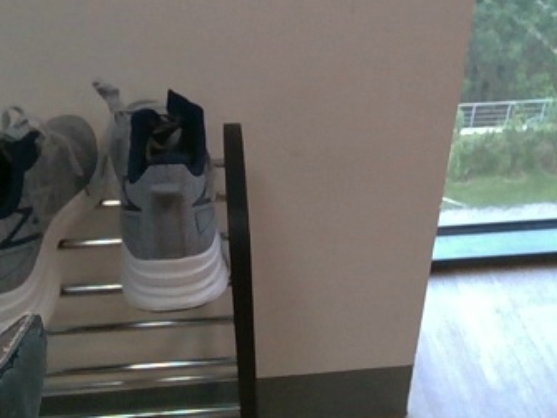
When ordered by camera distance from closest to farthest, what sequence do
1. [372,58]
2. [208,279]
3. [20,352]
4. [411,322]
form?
[20,352] → [208,279] → [372,58] → [411,322]

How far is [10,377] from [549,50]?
1.192 meters

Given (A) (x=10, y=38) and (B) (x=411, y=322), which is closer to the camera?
(A) (x=10, y=38)

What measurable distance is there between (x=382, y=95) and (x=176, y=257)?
0.307 m

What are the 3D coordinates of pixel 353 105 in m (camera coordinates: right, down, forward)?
(0.077, -0.107, 0.678)

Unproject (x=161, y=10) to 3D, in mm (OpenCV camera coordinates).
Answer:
(-107, -182, 598)

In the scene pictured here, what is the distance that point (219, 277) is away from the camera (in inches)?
20.09

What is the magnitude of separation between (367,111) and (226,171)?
0.184 metres

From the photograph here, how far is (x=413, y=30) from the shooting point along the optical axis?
637 mm

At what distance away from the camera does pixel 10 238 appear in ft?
1.538

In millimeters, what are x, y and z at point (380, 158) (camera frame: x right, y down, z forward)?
(111, -55, 722)

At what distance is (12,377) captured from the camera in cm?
8.5

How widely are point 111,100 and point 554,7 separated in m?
0.824

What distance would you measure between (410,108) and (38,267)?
400mm

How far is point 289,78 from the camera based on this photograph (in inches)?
25.61

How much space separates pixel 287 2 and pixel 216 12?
6.6 cm

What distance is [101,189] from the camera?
610 millimetres

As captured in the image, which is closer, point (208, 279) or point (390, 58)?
point (208, 279)

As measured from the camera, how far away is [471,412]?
1034 millimetres

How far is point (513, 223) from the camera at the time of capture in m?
1.368

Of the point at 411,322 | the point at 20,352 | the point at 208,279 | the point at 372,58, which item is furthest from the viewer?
the point at 411,322

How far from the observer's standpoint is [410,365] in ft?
3.128

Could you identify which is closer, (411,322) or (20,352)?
(20,352)
